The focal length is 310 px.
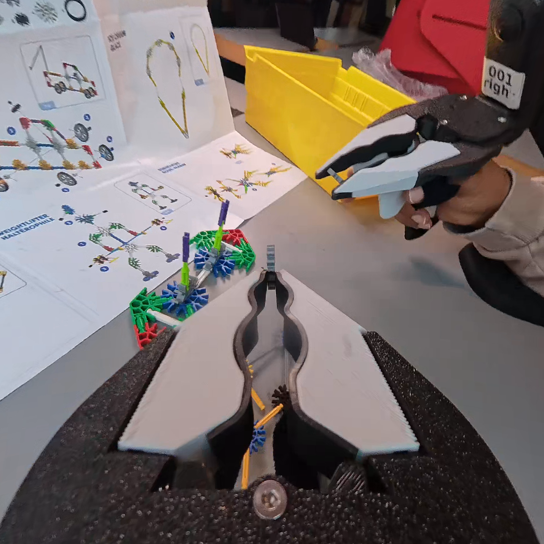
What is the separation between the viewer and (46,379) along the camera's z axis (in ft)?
0.620

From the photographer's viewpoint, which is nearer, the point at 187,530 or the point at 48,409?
the point at 187,530

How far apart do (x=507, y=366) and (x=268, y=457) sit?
25.1 cm

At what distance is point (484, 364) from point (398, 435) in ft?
0.929

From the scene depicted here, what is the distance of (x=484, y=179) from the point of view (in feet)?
0.925

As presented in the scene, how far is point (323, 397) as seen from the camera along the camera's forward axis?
72 millimetres

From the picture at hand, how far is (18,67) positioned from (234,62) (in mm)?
613

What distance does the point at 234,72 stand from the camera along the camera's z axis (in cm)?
79.0

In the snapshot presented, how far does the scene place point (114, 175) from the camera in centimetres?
36.6

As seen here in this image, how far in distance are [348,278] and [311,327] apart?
24.2cm

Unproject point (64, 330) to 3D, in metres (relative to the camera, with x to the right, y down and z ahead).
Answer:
(-0.147, 0.044, 0.216)

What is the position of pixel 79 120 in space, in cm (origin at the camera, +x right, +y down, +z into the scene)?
(-19.6, -15.0, 33.8)

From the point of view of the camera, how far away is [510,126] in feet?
0.845

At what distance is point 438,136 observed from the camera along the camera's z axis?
0.277 meters

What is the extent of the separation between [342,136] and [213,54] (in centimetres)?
21.5

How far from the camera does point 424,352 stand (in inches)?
10.76

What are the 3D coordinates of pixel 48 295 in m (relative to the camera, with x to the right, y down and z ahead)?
(-0.169, 0.021, 0.234)

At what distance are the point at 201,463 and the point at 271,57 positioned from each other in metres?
0.620

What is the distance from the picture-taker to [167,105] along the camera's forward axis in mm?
418
